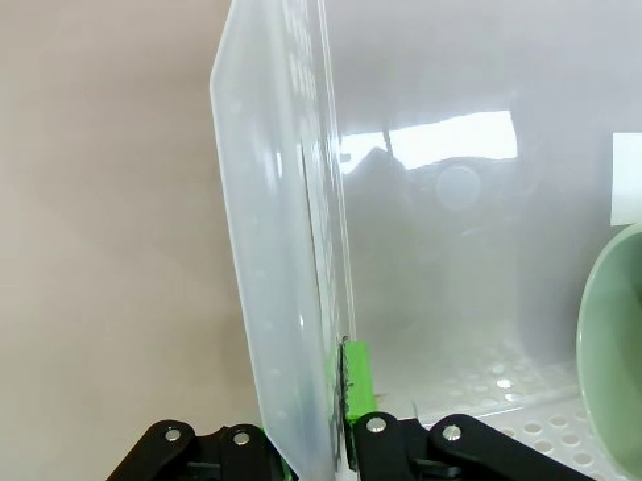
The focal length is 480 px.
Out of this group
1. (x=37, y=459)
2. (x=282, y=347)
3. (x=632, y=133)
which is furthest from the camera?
(x=37, y=459)

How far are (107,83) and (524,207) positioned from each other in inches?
6.29

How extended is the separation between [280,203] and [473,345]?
0.425ft

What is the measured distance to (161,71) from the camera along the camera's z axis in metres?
0.156

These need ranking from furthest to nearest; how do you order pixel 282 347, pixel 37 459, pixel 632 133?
1. pixel 37 459
2. pixel 632 133
3. pixel 282 347

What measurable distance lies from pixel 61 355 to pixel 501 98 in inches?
8.40

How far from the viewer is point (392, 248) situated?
171 mm

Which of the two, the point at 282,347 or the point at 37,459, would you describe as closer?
the point at 282,347

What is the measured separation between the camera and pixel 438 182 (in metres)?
0.163

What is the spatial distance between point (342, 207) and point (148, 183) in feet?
0.236

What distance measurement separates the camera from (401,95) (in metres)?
0.155

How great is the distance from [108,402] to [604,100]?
0.806ft

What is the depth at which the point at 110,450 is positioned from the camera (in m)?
0.210

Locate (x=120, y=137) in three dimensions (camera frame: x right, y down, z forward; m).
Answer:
(-0.074, -0.038, 0.164)

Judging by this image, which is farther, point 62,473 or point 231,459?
point 62,473

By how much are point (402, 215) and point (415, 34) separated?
63 mm

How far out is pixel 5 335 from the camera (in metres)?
0.194

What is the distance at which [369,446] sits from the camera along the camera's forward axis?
0.097 metres

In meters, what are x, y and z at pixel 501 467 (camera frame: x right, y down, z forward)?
(0.036, 0.046, 0.084)

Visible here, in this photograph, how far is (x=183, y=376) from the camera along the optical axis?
7.57 inches

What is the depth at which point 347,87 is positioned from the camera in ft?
0.507

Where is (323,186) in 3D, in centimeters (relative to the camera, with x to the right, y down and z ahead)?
(0.1, -1.8, 16.1)
